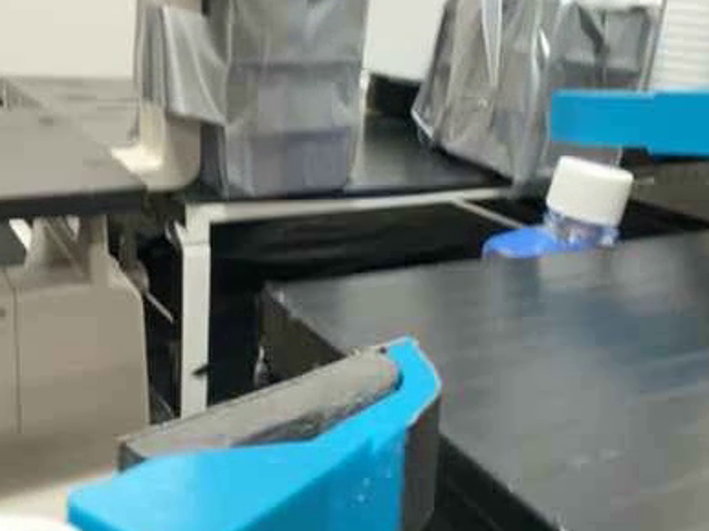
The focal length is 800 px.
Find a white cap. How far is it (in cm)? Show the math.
Pixel: (587, 193)
Endpoints: (551, 180), (627, 202)
Apparent size = √((627 − 551)² + (202 − 180)²) = 79 px
True size ≈ 4.0 cm
Distance = focal length × true size ÷ apparent size = 800 × 4.0 ÷ 79 = 40.5 cm
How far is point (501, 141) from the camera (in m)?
0.523
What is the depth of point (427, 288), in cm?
33.4
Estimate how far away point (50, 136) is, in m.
0.426
